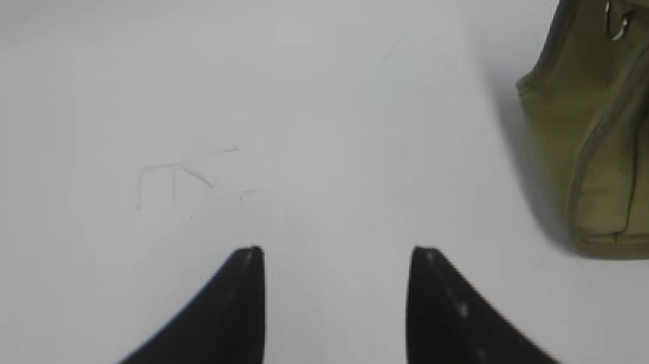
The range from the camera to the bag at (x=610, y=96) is 32.3 centimeters.
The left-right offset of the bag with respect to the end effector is 15.5 centimeters to the right.
